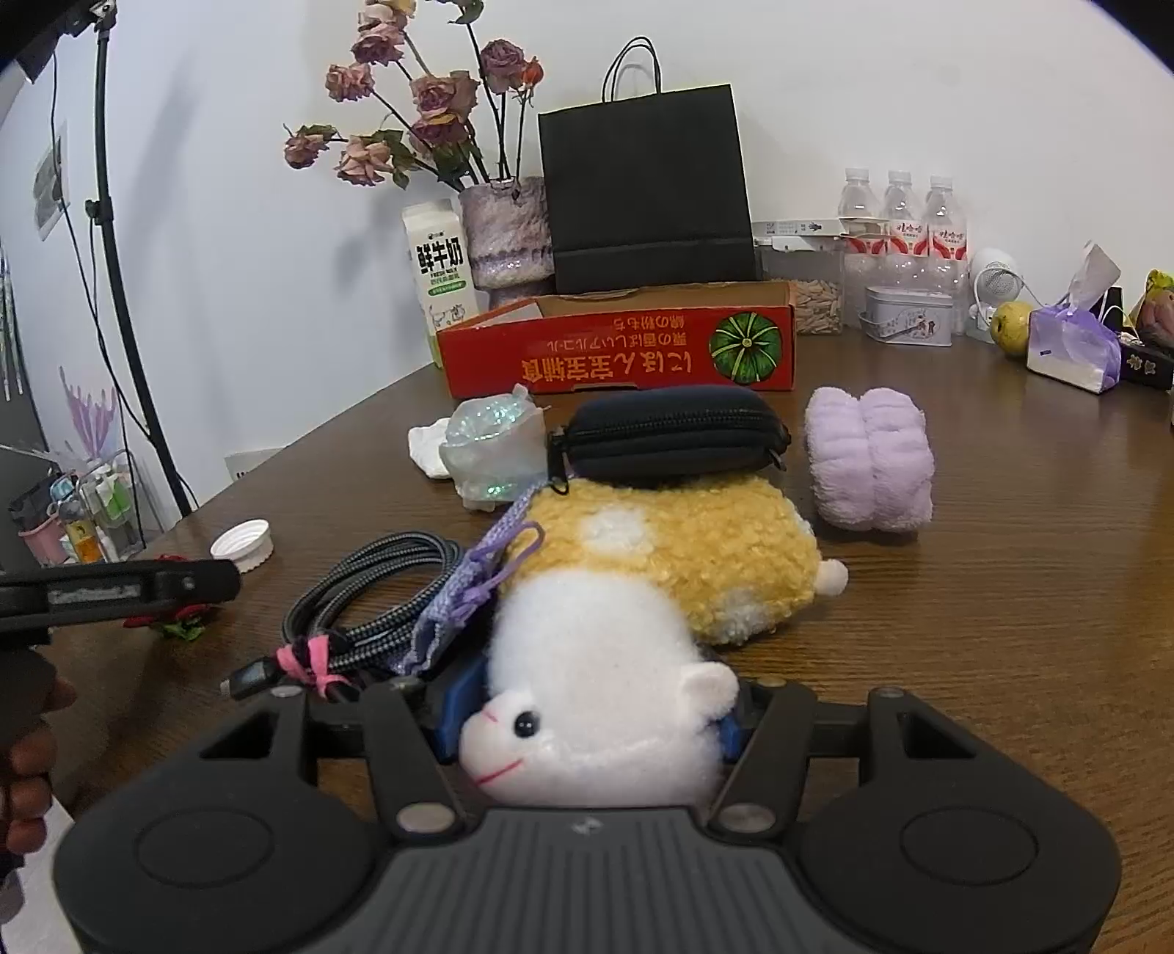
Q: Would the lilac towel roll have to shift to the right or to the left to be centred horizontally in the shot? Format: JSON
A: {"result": "left"}
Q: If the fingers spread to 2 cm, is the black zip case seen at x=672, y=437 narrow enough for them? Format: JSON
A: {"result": false}
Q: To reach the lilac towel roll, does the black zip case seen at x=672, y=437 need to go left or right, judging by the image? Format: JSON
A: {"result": "right"}
